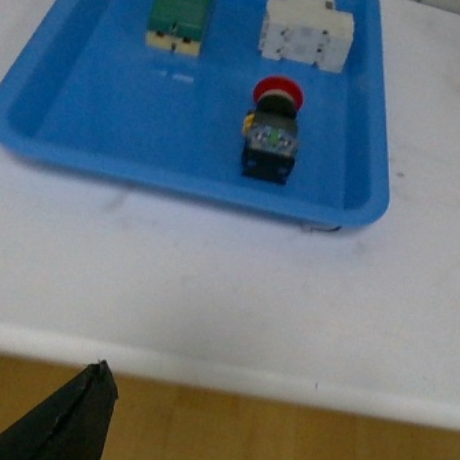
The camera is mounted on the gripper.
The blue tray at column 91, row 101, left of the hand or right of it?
left
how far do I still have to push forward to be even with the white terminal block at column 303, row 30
roughly 41.0 centimeters
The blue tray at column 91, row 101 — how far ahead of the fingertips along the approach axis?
roughly 31.8 centimeters
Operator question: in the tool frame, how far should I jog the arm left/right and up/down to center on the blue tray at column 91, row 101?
left 14.3 centimeters and down 3.2 centimeters
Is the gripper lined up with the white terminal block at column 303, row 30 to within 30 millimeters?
yes
